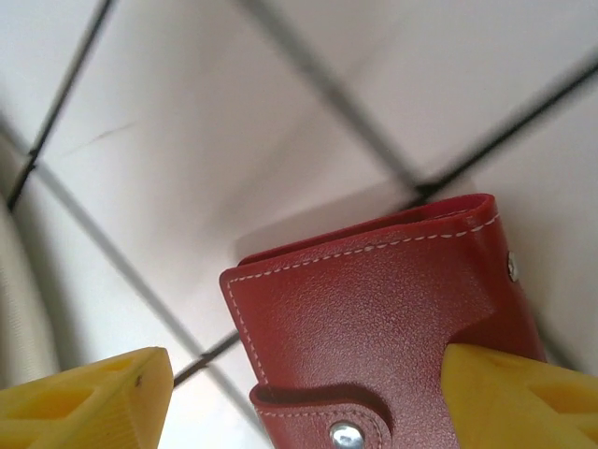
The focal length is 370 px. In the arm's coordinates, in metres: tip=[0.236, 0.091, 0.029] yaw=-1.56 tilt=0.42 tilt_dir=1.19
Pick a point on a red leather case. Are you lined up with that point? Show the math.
Red leather case: pixel (348, 315)
Going straight down, the gripper lands at: (317, 348)
Offset right in the image ≈ 0.008 m
Offset up in the image ≈ 0.011 m
Image right, in the arm's axes = (cos(yaw), sin(yaw)) = (cos(-1.56), sin(-1.56)) = (0.011, -1.000)
Image up, in the arm's axes = (-sin(yaw), cos(yaw)) = (1.000, 0.011)
Move = offset right × image right + offset up × image up = 0.008 × (0.011, -1.000) + 0.011 × (1.000, 0.011) = (0.011, -0.008) m
Goal = tip + move = (0.236, 0.091) + (0.011, -0.008) = (0.247, 0.083) m
Distance to move = √(0.011² + (-0.008)²) = 0.014 m
Lined up (within 0.02 m)? 0.014 < 0.02, so yes
